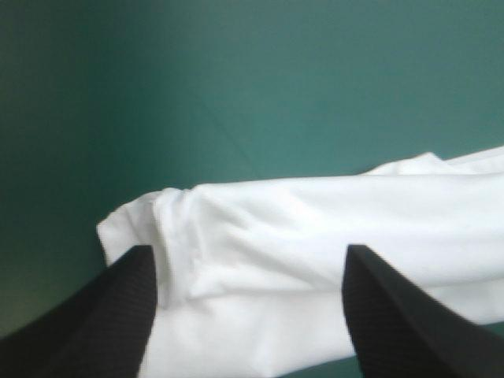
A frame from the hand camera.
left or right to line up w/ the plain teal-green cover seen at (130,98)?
left
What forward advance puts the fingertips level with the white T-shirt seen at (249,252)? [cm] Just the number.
13.3
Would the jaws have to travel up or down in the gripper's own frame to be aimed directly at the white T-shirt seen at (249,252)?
down
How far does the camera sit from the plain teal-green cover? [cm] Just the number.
28.2
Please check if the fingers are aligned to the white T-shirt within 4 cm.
Nope.
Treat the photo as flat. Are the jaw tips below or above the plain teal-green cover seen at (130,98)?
Below.
